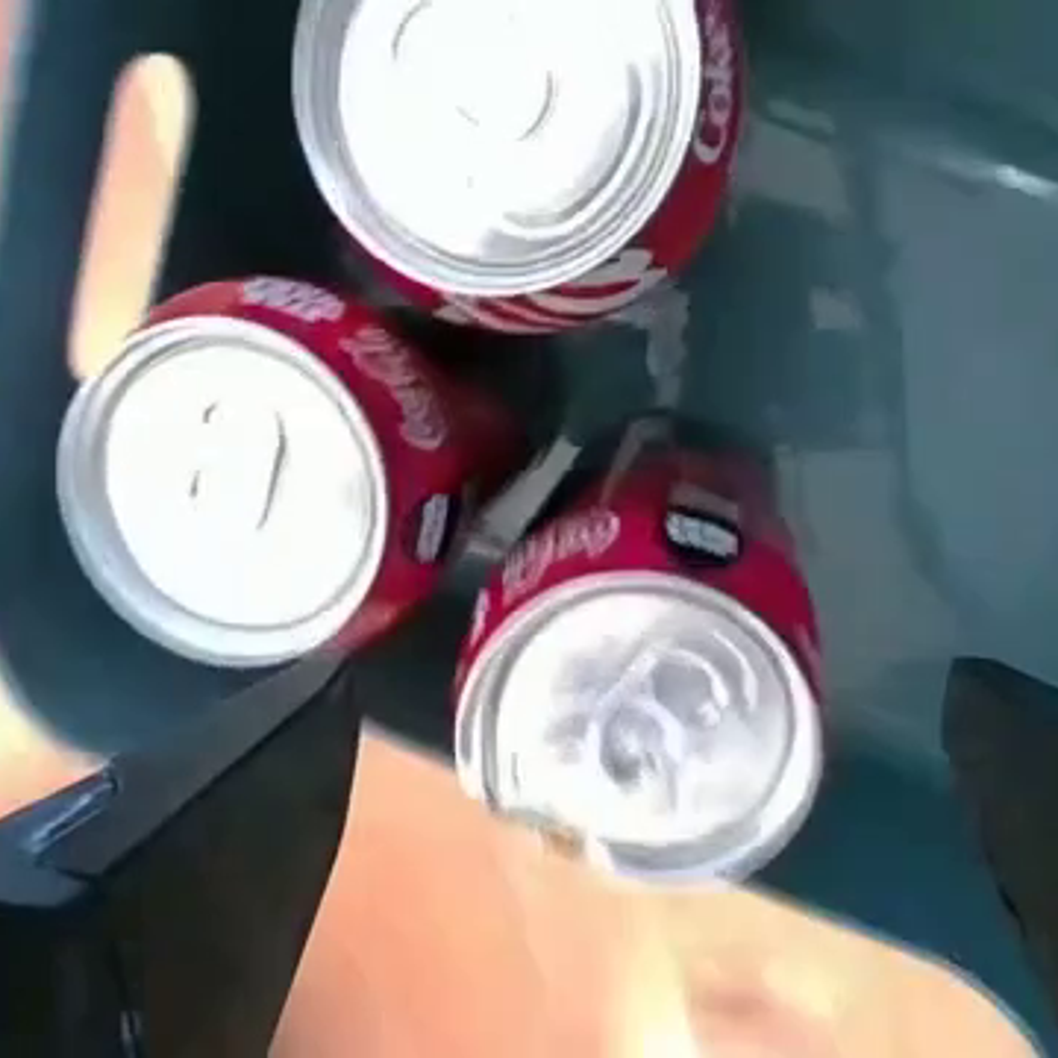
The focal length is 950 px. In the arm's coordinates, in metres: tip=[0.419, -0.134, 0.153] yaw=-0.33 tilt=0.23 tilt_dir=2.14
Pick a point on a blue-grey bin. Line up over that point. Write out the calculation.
Blue-grey bin: pixel (1056, 351)
Going straight down, the gripper lands at: (641, 625)
Gap right in the image ≈ 0.092 m
Gap up in the image ≈ 0.038 m
Image right, in the arm's axes = (cos(yaw), sin(yaw)) = (cos(-0.33), sin(-0.33)) = (0.946, -0.324)
Image up, in the arm's axes = (-sin(yaw), cos(yaw)) = (0.324, 0.946)
Move = gap right · image right + gap up · image up = 0.092 · (0.946, -0.324) + 0.038 · (0.324, 0.946) = (0.099, 0.006) m
New position = tip + move = (0.419, -0.134) + (0.099, 0.006) = (0.518, -0.128) m
Length of the move = √(0.099² + 0.006²) = 0.099 m
Lined up before the move (within 0.02 m)? 0.099 ≥ 0.02, so no
